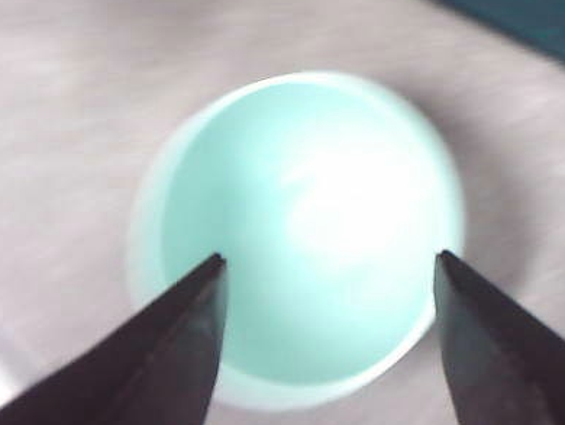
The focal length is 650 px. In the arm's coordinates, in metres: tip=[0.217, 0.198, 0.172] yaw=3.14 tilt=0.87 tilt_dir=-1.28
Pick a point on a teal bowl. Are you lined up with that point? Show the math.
Teal bowl: at (317, 180)
Where the gripper would land if lowered vertically: (453, 358)
Gap right in the picture ~ -0.054 m
Gap up in the picture ~ 0.077 m
Picture right, in the arm's axes = (cos(yaw), sin(yaw)) = (cos(3.14), sin(3.14)) = (-1.000, 0.002)
Picture up, in the arm's axes = (-sin(yaw), cos(yaw)) = (-0.002, -1.000)
Move = gap right * picture right + gap up * picture up = -0.054 * (-1.000, 0.002) + 0.077 * (-0.002, -1.000) = (0.054, -0.077) m
Goal = tip + move = (0.217, 0.198) + (0.054, -0.077) = (0.271, 0.121) m
Distance to move = sqrt(0.054**2 + (-0.077)**2) = 0.094 m
Lined up (within 0.02 m)? 0.094 >= 0.02, so no
